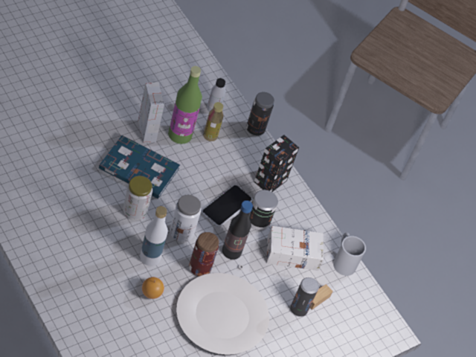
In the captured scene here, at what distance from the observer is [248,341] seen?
3.295 meters

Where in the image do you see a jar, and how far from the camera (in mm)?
(260, 114), 3684 mm

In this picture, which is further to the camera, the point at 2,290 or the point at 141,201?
the point at 2,290

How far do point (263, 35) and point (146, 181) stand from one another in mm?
2094

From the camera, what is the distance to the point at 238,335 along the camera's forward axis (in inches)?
130.29

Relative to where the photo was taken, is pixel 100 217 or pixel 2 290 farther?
pixel 2 290

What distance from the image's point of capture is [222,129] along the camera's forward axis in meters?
3.761

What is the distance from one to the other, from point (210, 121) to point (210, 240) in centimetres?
48.5

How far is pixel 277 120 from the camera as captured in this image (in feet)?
16.622

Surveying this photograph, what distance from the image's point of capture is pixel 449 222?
4.910 meters

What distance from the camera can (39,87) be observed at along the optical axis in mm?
3722

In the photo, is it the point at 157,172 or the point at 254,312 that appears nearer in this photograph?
the point at 254,312

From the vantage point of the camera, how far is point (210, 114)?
3.646 m

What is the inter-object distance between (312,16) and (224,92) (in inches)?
73.81

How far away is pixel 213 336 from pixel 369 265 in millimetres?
1525

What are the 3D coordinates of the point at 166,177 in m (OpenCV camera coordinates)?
(-0.214, -0.003, 3.579)

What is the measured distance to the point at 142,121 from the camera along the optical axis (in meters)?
3.654

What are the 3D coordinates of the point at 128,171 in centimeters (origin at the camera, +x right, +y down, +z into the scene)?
(-32.9, -2.1, 356.5)
